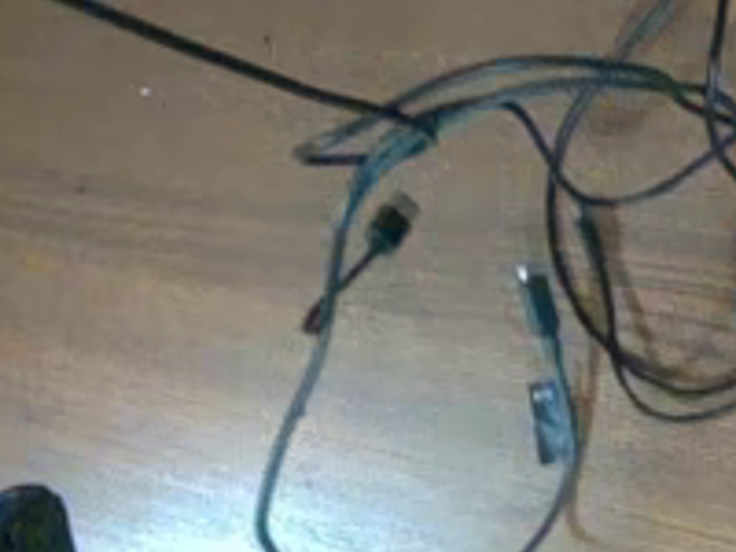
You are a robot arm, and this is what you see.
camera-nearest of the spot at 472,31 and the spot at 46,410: the spot at 472,31
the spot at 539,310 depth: 20.1 inches
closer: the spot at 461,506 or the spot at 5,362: the spot at 461,506
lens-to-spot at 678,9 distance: 18.5 inches
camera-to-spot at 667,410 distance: 18.8 inches
